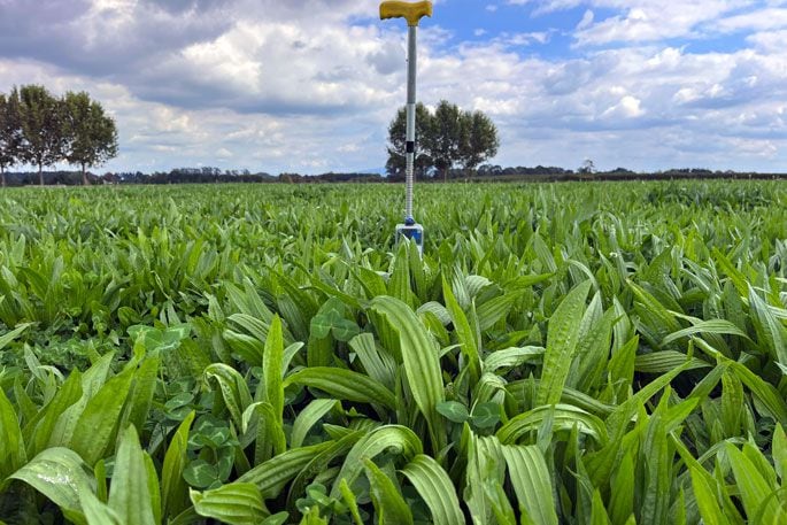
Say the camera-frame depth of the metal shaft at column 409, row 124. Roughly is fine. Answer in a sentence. The estimated depth of the metal shaft at column 409, row 124 from the camera is 216 cm.
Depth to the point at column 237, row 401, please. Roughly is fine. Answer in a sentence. The point at column 237, row 401 is at a depth of 110 cm.
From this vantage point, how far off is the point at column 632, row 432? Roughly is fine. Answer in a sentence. Looking through the camera, the point at column 632, row 432 is about 103 cm away.
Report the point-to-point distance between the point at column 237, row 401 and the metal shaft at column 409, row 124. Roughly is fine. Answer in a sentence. The estimated distance from the metal shaft at column 409, row 124 to the point at column 237, row 401 is 123 cm.
